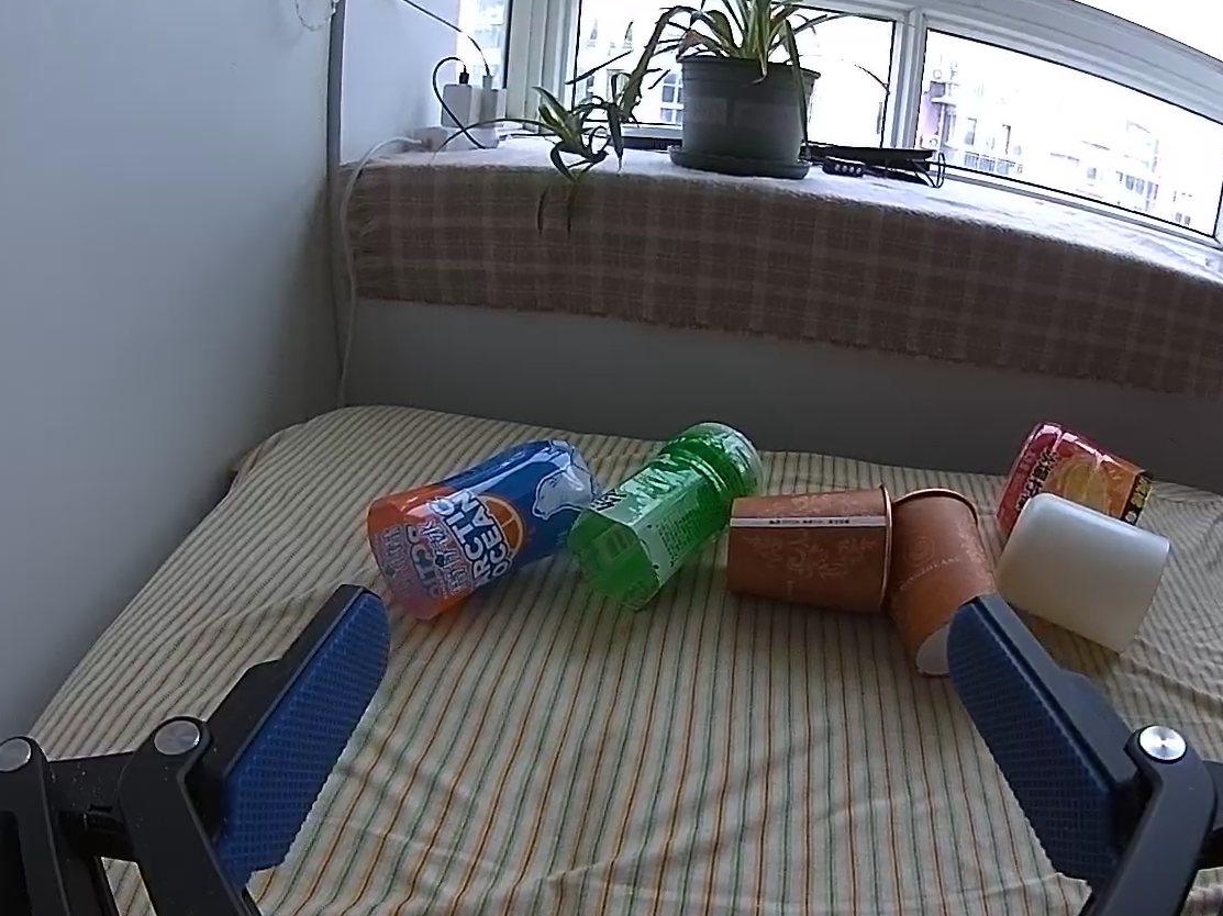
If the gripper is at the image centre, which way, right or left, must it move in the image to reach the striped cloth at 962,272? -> right
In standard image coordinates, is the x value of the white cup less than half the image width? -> no
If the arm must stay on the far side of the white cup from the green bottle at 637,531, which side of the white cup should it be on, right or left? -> right
